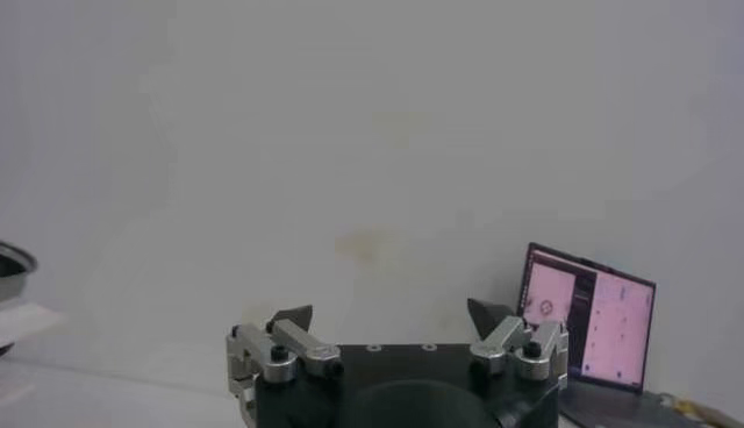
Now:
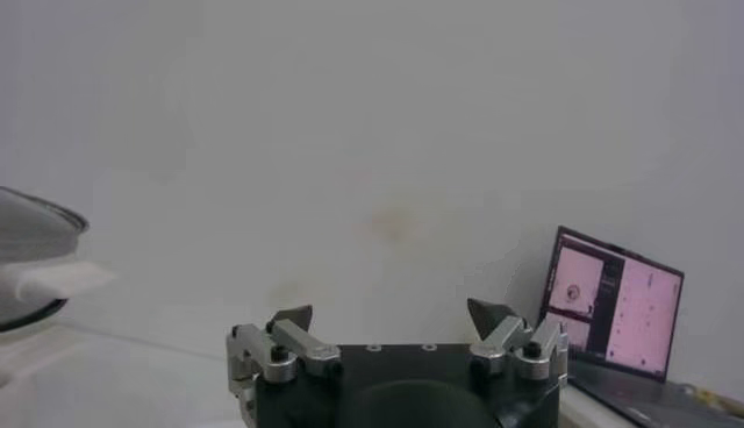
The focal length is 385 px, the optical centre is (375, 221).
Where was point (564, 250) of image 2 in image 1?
[535, 266]
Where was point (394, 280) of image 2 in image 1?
[368, 302]
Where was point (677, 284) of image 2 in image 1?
[649, 295]
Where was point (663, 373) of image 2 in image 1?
[639, 385]
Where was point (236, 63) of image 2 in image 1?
[203, 91]
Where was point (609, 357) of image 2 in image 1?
[585, 371]
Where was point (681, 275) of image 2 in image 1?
[653, 285]
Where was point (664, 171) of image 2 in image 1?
[632, 184]
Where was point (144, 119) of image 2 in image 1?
[110, 149]
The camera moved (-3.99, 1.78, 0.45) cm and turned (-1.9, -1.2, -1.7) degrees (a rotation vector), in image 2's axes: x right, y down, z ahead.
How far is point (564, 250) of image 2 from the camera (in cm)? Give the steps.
Same point in image 1: (535, 266)
Lens distortion: small
Corrected for the turn = (535, 266) rotated by (1.9, 1.2, 1.7) degrees = (543, 258)
Parallax in x = 543 - 564 = -21 px
Pixels from centre = 543 - 375 = 168 px
Depth = (focal length · move right - pixels from centre · move ahead) / parallax = (385 · (-3.99) - 168 · 0.45) / (-21) = (-1536.15 - 75.6) / (-21) = -1611.75 / (-21) = 76.8 cm
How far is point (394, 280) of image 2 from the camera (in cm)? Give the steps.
Same point in image 1: (368, 302)
Lens distortion: small
Corrected for the turn = (368, 302) rotated by (1.9, 1.2, 1.7) degrees = (374, 289)
Parallax in x = 374 - 394 = -20 px
Pixels from centre = 374 - 375 = -1 px
Depth = (focal length · move right - pixels from centre · move ahead) / parallax = (385 · (-3.99) - (-1) · 0.45) / (-20) = (-1536.15 - (-0.45)) / (-20) = -1535.7 / (-20) = 76.8 cm
